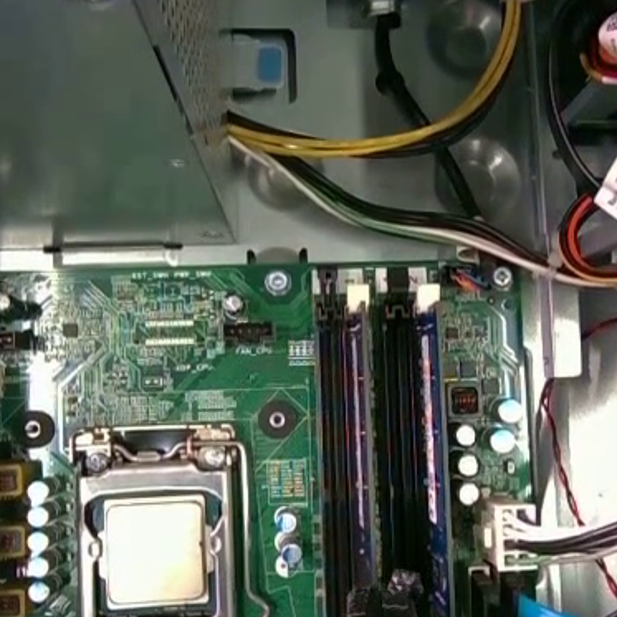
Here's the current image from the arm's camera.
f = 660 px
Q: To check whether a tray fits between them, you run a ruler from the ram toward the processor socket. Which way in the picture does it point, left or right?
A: Left.
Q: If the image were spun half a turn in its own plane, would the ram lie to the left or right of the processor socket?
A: Left.
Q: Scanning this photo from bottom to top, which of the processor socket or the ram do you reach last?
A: The ram.
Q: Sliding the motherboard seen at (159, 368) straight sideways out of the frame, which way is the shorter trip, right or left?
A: Left.
